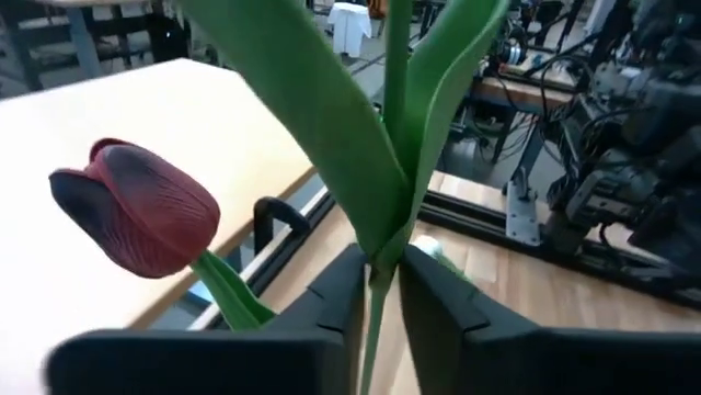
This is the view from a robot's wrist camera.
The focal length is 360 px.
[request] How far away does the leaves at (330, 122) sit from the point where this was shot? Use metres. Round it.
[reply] 0.08
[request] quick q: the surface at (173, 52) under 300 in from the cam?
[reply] yes
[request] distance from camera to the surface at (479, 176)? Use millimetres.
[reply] 2447
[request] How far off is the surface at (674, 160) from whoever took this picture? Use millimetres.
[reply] 337
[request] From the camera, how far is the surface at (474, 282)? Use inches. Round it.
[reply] 20
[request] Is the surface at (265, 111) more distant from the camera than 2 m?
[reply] no
